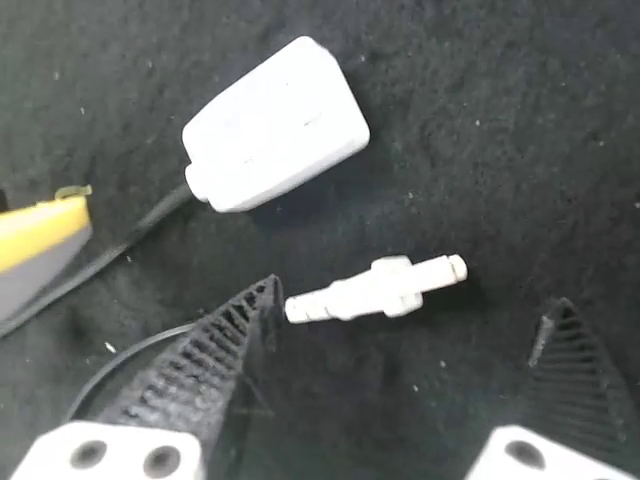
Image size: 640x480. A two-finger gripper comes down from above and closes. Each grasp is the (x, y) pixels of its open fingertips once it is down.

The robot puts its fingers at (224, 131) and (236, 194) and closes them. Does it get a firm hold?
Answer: No

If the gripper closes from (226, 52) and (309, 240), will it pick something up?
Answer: Yes

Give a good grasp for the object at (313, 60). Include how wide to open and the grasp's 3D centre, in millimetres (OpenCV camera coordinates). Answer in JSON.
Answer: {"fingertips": [[234, 63], [312, 223]], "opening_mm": 55, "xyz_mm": [-13, -28, 138]}

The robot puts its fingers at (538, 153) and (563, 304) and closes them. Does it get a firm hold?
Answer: No

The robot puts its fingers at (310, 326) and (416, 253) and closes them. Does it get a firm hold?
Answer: No

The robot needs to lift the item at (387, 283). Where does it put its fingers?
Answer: [[357, 225], [381, 347]]

